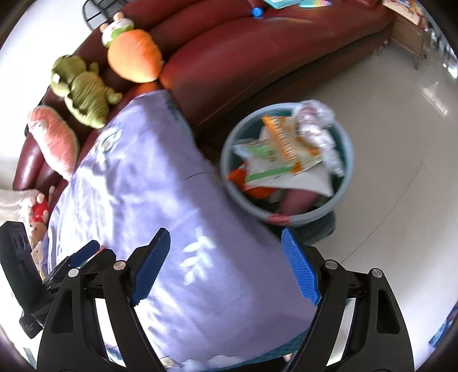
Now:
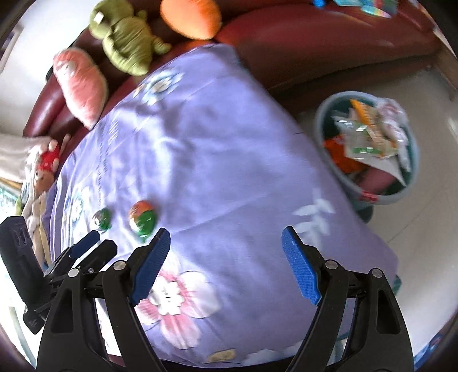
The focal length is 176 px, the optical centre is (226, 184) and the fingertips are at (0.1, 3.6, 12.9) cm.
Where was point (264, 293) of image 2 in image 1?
[175, 313]
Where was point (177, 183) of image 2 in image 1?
[116, 231]
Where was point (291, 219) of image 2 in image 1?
[181, 255]
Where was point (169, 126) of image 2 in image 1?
[109, 185]
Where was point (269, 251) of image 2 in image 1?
[170, 280]
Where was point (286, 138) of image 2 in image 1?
[177, 185]
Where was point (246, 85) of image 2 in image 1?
[157, 138]
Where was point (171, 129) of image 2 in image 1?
[110, 188]
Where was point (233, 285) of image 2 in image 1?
[154, 306]
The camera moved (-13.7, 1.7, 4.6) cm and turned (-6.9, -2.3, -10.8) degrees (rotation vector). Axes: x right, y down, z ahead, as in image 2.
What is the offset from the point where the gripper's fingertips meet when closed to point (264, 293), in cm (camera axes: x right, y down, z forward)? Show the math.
In image 1: (175, 313)
Lens distortion: too large to triangulate
Estimated depth ~ 16.7 cm
Right of the camera ~ 4.2 cm
Down from the camera ~ 12.2 cm
From the fingertips = (right, down, depth) - fingertips = (4.2, 12.2, 16.7) - (0.1, 3.6, 12.9) = (4.1, 8.6, 3.8) cm
Is that point where the fingertips would close? no
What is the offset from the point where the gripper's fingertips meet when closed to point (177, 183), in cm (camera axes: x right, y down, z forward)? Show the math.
In image 1: (116, 231)
Lens distortion: too large to triangulate
Estimated depth ~ 25.1 cm
Right of the camera = (x - centre x) * depth / focal length = (177 - 226) * 25.1 / 176 = -7.0 cm
Down from the camera = (y - centre y) * depth / focal length = (183 - 184) * 25.1 / 176 = -0.1 cm
From the fingertips = (right, down, depth) - fingertips = (-7.0, -0.1, 25.1) - (0.1, 3.6, 12.9) = (-7.1, -3.7, 12.2) cm
Is that point where the fingertips would close? no
